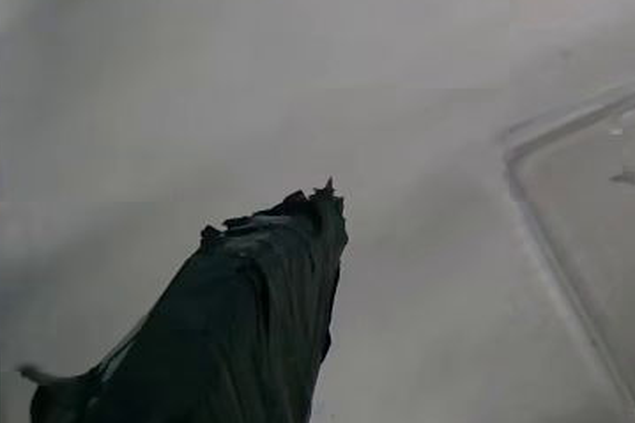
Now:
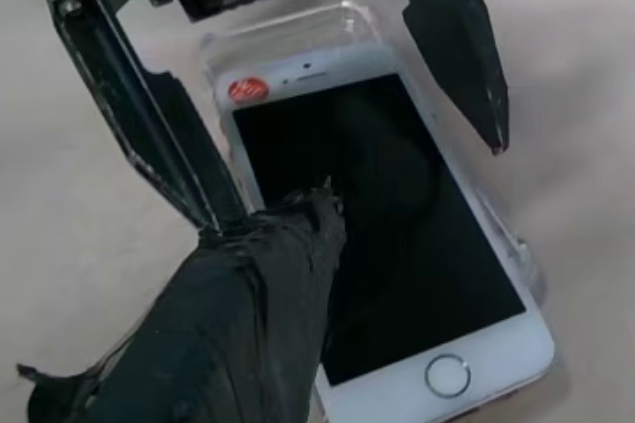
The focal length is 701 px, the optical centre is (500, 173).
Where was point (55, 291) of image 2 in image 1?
[400, 407]
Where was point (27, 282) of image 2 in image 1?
[371, 396]
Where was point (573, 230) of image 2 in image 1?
out of view
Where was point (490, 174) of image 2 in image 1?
out of view
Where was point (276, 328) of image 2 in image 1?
on the gripper
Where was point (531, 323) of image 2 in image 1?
out of view
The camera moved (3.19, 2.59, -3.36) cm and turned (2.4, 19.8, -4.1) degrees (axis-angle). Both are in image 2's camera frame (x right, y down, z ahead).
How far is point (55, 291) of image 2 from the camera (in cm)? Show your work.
Same point in image 1: (400, 407)
Lens distortion: too large to triangulate
Depth ~ 16.9 cm
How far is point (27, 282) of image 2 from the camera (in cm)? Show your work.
Same point in image 1: (371, 396)
Lens distortion: too large to triangulate
Depth ~ 16.9 cm
